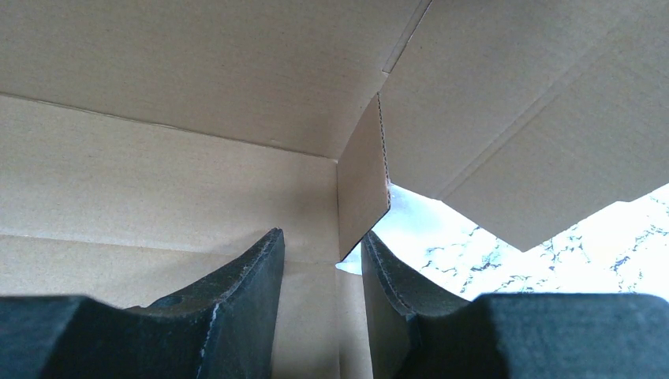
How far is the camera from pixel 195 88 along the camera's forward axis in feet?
0.466

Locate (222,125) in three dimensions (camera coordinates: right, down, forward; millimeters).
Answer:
(-54, -32, 160)

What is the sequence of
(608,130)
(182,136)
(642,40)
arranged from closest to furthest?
(642,40) < (608,130) < (182,136)

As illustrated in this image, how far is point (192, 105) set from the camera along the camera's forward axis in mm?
149

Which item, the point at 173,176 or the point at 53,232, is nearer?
the point at 53,232

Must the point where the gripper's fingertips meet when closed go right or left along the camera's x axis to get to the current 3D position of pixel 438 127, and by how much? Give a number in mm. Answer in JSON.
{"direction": "right", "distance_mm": 53}

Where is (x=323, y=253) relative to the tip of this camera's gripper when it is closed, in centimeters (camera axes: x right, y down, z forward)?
(0.1, 0.9, 1.1)

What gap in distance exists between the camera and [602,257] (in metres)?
0.238

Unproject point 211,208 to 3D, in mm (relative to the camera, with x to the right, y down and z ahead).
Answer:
(-56, 6, 151)

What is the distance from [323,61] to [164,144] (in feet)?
0.270

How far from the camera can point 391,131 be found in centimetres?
16.2

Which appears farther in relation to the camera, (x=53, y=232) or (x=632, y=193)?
(x=632, y=193)

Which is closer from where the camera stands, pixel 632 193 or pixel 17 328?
pixel 17 328

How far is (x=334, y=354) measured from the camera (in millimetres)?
142

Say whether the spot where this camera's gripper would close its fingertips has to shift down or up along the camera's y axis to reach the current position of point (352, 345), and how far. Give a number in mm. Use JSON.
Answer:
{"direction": "down", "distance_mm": 46}

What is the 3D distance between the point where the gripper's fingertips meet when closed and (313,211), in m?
0.021

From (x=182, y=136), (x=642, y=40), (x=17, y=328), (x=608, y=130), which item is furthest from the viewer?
(x=182, y=136)

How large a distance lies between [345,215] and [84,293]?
107 mm

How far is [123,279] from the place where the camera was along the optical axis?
12.9 centimetres

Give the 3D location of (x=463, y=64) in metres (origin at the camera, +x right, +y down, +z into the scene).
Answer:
(0.048, -0.049, 0.129)

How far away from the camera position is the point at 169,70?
135 millimetres

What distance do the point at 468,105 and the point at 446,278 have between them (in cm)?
8.9

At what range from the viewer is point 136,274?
131mm

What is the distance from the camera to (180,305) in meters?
0.069

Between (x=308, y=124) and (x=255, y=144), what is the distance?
3.1 cm

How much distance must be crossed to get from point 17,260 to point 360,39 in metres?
0.146

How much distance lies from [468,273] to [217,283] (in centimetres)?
14.4
